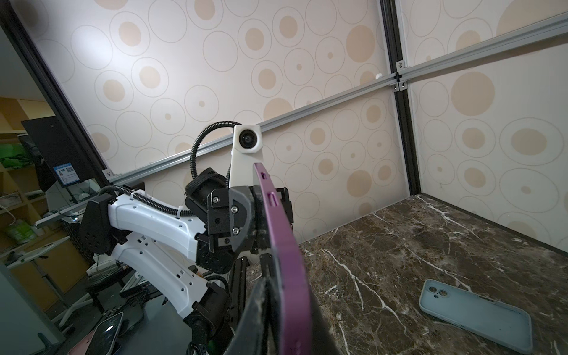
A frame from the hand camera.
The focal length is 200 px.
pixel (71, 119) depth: 565 mm
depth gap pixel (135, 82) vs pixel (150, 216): 258 mm
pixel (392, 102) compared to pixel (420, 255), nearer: pixel (420, 255)
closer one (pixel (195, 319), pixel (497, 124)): pixel (195, 319)
